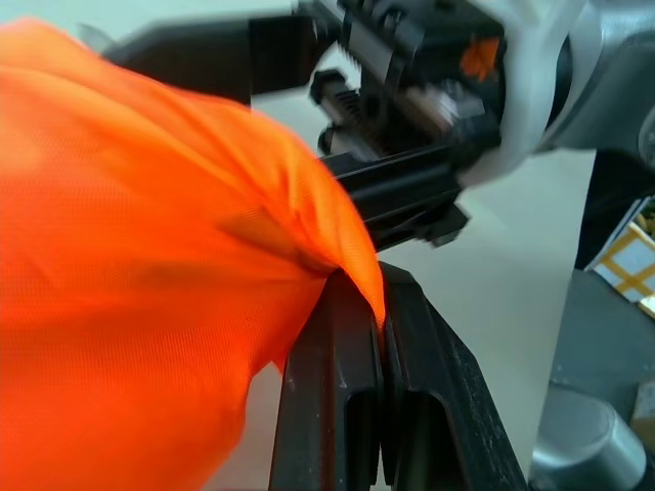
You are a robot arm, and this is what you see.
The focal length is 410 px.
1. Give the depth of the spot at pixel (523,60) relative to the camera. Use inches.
4.1 in
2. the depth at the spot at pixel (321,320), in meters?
0.071 m
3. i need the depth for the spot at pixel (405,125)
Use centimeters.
11.3 cm
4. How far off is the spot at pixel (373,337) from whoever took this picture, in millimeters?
66 mm
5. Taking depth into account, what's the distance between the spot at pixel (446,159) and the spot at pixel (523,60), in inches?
1.4 in
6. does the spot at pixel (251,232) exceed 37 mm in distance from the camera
Yes
